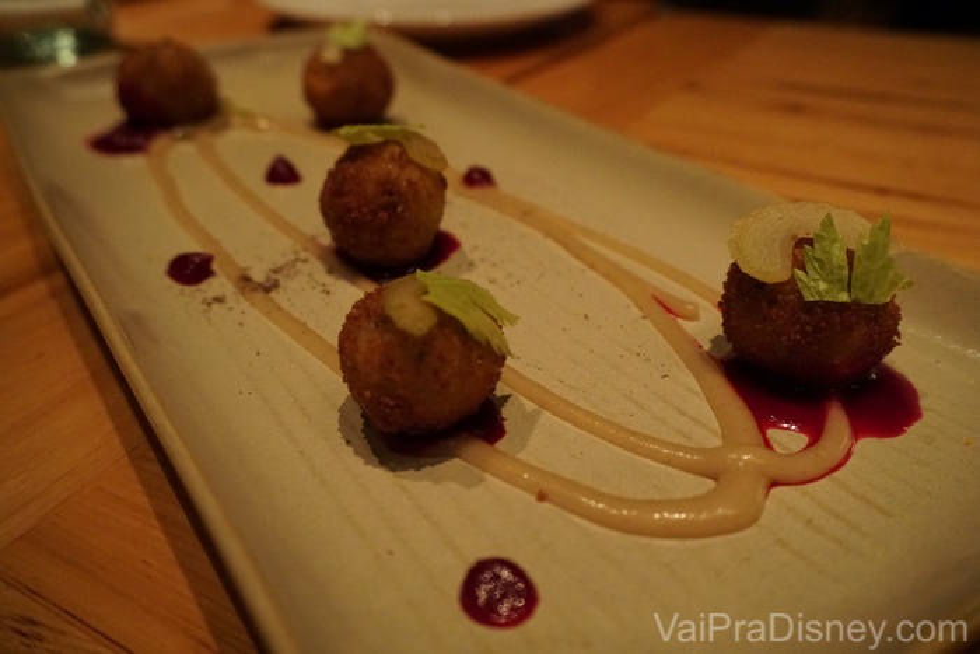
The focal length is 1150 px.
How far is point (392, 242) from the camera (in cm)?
30.2
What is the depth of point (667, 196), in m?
0.330
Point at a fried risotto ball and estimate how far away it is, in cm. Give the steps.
Position in the image: (804, 331)
Edges: (721, 310), (891, 350)
Size in pixels = √((891 - 721)² + (350 - 310)²) = 175 px
Physical size ≈ 3.8 cm
Depth = focal length · physical size / size in pixels = 1150 · 3.8 / 175 = 25.0 cm
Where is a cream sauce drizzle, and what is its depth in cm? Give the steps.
Position in the image: (591, 503)
Edges: (149, 156), (804, 481)
Size in pixels = √((804 - 149)² + (481 - 156)²) = 731 px
Physical size ≈ 15.7 cm
Depth = focal length · physical size / size in pixels = 1150 · 15.7 / 731 = 24.7 cm
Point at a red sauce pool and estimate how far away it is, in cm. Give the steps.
Position in the image: (809, 408)
Edges: (739, 395), (921, 411)
Size in pixels = √((921 - 739)² + (411 - 395)²) = 183 px
Physical size ≈ 4.1 cm
Depth = focal length · physical size / size in pixels = 1150 · 4.1 / 183 = 25.8 cm
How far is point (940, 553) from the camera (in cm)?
22.2
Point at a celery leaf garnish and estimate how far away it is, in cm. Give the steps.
Position in the image: (401, 136)
Edges: (339, 128), (448, 161)
Size in pixels = √((448 - 339)² + (161 - 128)²) = 114 px
Physical size ≈ 3.0 cm
Depth = focal length · physical size / size in pixels = 1150 · 3.0 / 114 = 30.3 cm
